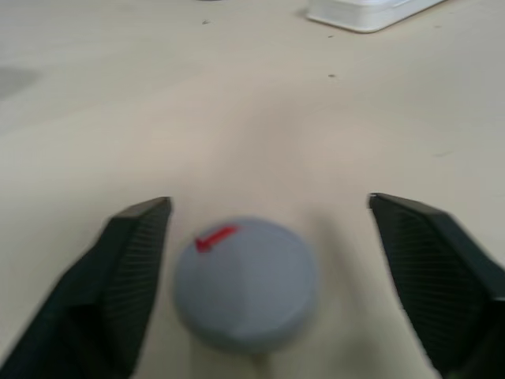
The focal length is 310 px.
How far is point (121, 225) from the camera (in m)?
0.072
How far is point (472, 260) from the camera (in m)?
0.062
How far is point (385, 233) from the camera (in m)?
0.090
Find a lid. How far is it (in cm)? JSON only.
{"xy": [245, 283], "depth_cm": 9.0}
